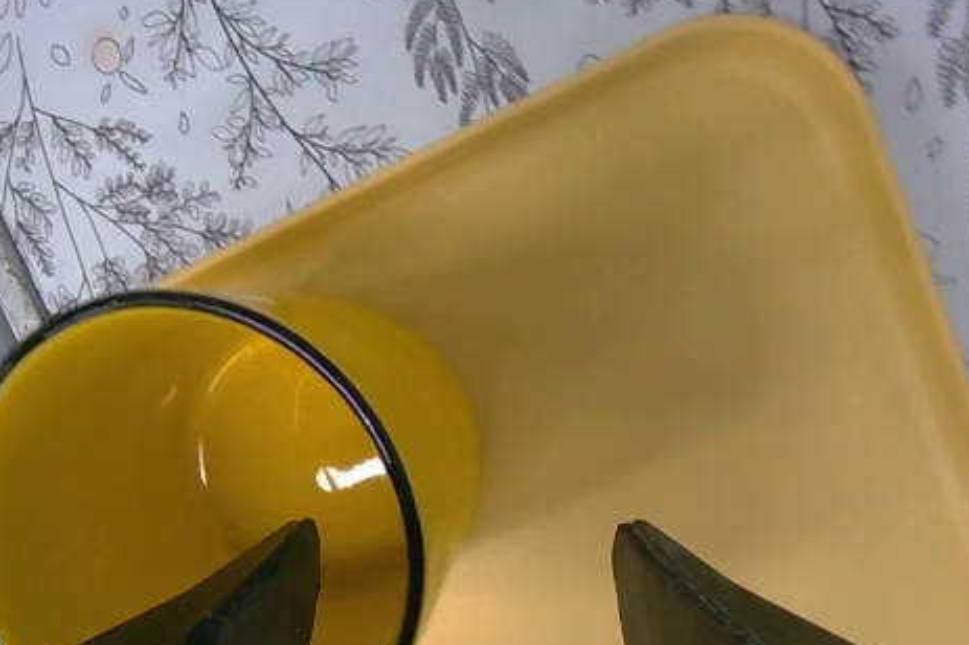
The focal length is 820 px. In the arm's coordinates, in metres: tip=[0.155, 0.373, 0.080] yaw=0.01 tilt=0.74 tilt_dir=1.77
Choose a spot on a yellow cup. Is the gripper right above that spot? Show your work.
Yellow cup: pixel (191, 509)
Where the gripper would land: (466, 536)
Offset right in the image ~ -0.077 m
Offset up in the image ~ -0.008 m (as if seen from straight overhead; perspective puts the point's pixel above the landing spot)
Image right, in the arm's axes = (cos(yaw), sin(yaw)) = (cos(0.01), sin(0.01)) = (1.000, 0.010)
Image up, in the arm's axes = (-sin(yaw), cos(yaw)) = (-0.010, 1.000)
Move = offset right * image right + offset up * image up = -0.077 * (1.000, 0.010) + (-0.008) * (-0.010, 1.000) = (-0.077, -0.009) m
Goal = tip + move = (0.155, 0.373) + (-0.077, -0.009) = (0.078, 0.364) m
Length of the move = sqrt((-0.077)**2 + (-0.009)**2) = 0.078 m
Lined up (within 0.02 m)? 0.078 >= 0.02, so no
